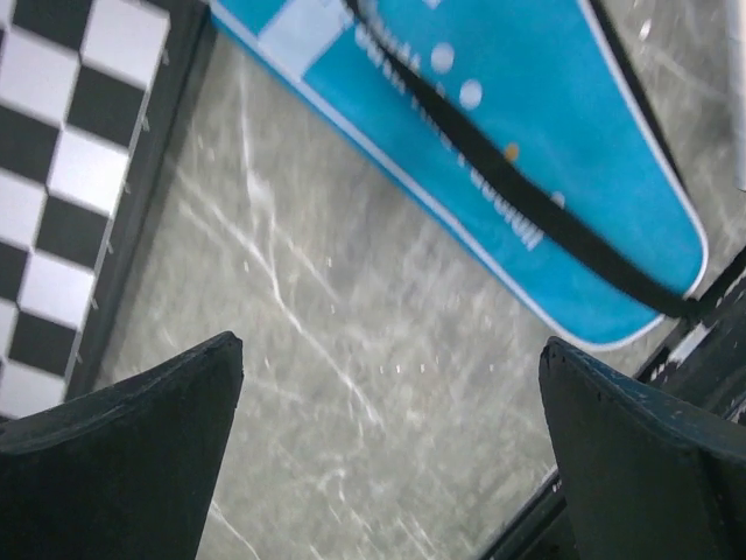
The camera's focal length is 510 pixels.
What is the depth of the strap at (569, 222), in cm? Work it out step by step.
Actual size ≈ 22.2 cm
Endpoints: (386, 59), (674, 316)
Size in pixels = √((674 − 386)² + (316 − 59)²) = 386 px
Distance = focal length × actual size / size in pixels = 510 × 22.2 / 386 = 29.3 cm
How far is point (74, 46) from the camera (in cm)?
25.0
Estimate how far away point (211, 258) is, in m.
0.30
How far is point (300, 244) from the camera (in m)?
0.30
